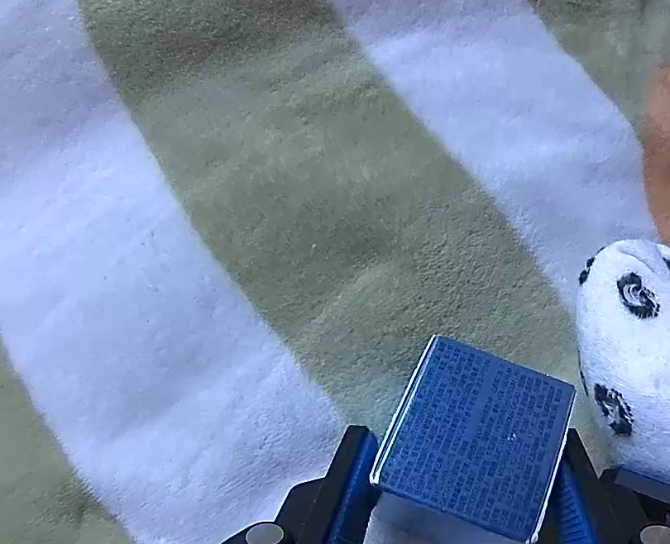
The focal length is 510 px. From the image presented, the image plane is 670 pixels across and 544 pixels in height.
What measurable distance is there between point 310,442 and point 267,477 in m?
0.015

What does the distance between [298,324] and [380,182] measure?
4.5 centimetres

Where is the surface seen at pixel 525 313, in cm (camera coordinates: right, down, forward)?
(5.3, 1.1, 13.5)

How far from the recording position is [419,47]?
0.152 meters

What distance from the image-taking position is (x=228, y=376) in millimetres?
129

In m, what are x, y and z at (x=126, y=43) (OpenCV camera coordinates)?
(-0.070, -0.072, 0.142)

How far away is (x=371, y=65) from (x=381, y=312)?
7.6 centimetres

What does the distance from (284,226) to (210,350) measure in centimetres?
3.8

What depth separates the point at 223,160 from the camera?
0.464 ft

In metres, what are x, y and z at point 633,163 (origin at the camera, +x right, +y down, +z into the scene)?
(0.100, -0.040, 0.151)

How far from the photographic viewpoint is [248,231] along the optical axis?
0.450 feet

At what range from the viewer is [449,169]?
0.143m

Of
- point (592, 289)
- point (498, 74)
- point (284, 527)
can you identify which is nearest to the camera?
point (284, 527)

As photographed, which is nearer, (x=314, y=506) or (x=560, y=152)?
(x=314, y=506)

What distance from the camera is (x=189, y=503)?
12.0cm

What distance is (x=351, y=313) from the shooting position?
13.4cm

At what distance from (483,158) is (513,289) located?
4.1 cm

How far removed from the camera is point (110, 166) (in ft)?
0.459

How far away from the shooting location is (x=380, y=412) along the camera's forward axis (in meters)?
0.128

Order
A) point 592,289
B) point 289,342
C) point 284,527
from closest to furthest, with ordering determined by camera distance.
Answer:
point 284,527 < point 592,289 < point 289,342

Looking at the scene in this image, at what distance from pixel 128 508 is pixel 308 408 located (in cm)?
5.8

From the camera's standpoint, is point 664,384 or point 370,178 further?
point 370,178

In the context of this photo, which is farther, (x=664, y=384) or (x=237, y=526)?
(x=237, y=526)
